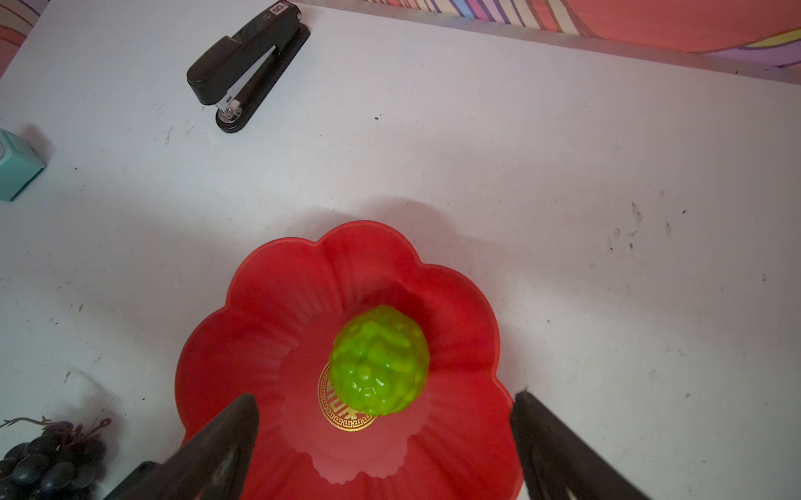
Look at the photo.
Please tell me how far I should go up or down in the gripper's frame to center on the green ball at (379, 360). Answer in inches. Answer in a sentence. The up/down move of the end effector in its own frame that lines it up with the green ball at (379, 360) is 2.2 inches down.
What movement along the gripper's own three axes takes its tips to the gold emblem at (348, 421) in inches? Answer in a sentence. I'd say 1.1 inches left, 5.7 inches down and 3.6 inches forward.
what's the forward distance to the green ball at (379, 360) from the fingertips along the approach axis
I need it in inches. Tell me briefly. About 2.8 inches.
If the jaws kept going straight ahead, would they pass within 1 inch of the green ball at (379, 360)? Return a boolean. False
